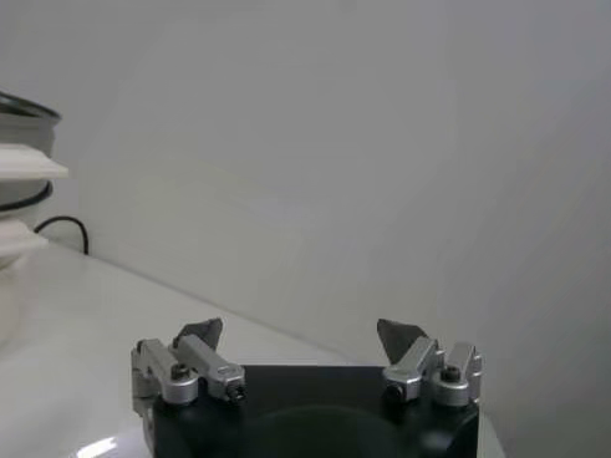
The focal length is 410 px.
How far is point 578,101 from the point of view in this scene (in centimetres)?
48.2

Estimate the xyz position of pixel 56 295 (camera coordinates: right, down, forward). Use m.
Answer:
(-0.307, 0.082, 0.488)

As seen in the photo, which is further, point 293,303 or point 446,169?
point 293,303

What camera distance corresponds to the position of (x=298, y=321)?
588 mm

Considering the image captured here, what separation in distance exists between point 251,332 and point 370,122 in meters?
0.315

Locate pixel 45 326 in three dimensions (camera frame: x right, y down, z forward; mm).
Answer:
(-277, 104, 420)

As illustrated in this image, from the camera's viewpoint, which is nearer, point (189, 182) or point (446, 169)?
point (446, 169)

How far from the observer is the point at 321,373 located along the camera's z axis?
16.7 centimetres

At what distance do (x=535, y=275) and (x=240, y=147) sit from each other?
412 mm

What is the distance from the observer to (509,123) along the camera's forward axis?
49.9 centimetres

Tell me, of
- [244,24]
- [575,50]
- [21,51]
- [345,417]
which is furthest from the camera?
[21,51]

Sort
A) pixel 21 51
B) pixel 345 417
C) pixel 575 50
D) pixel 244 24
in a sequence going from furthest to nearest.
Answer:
pixel 21 51 → pixel 244 24 → pixel 575 50 → pixel 345 417

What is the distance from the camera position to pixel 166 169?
59.7cm

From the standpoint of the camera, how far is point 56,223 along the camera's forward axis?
64.4cm

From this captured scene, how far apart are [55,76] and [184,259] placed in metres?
0.348

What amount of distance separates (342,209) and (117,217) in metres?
0.348

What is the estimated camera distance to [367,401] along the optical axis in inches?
5.89

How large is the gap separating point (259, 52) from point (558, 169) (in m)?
0.396

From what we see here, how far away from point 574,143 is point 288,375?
0.477m

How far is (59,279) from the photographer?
20.76 inches

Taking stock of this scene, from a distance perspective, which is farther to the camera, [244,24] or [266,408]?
[244,24]

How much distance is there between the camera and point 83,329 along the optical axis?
1.433ft

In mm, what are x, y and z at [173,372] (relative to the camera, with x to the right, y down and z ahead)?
(-47, 52, 145)
